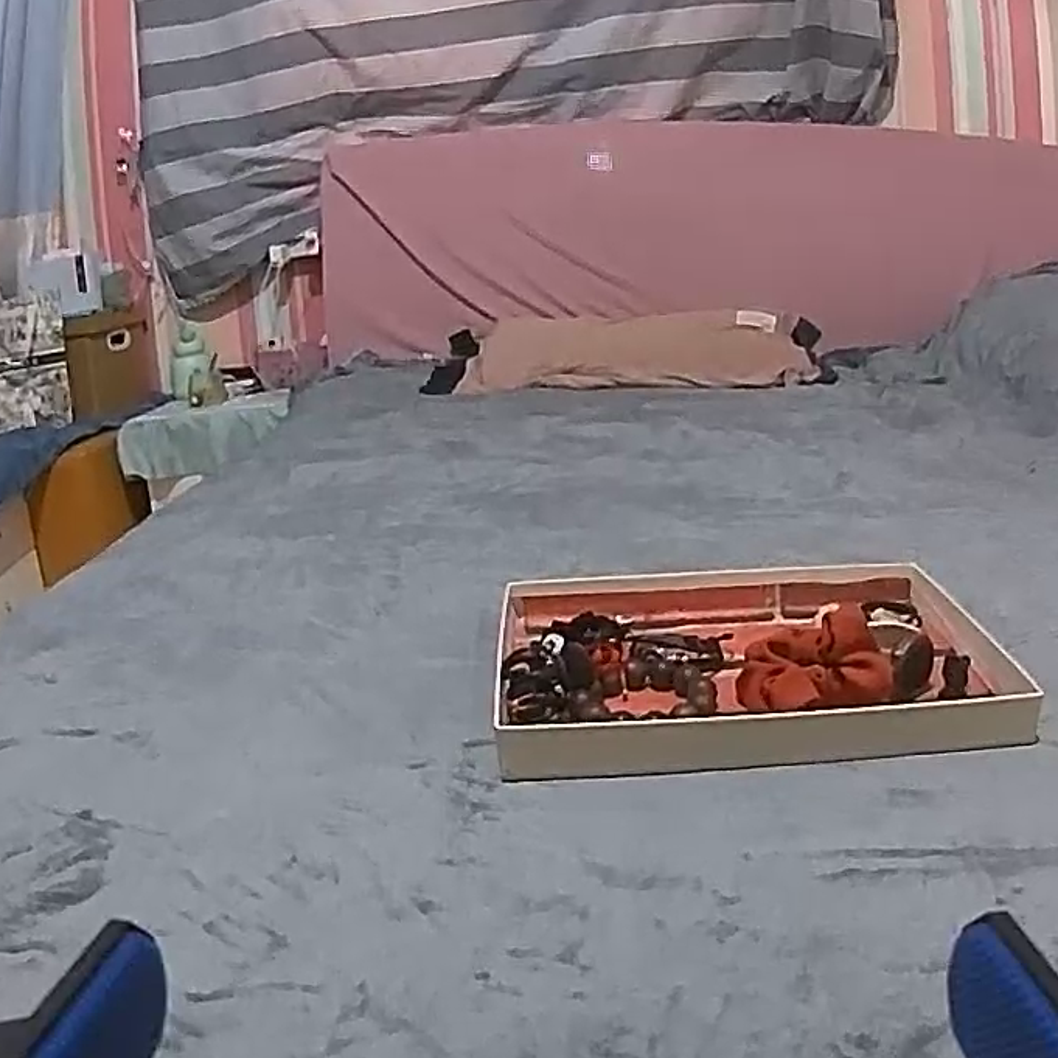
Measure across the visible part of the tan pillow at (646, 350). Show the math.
Physical size: about 69.8 cm
Opposite edges: (478, 355), (815, 346)
Size in pixels = sqrt((815 - 478)^2 + (355 - 346)^2) = 337 px
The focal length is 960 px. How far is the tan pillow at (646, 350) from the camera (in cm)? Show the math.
Depth = focal length * physical size / size in pixels = 960 * 69.8 / 337 = 198.8 cm
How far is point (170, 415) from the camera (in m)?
2.022
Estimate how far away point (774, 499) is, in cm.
103.4
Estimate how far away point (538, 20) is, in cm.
182.2
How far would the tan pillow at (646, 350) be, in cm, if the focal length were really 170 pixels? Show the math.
Depth = focal length * physical size / size in pixels = 170 * 69.8 / 337 = 35.2 cm
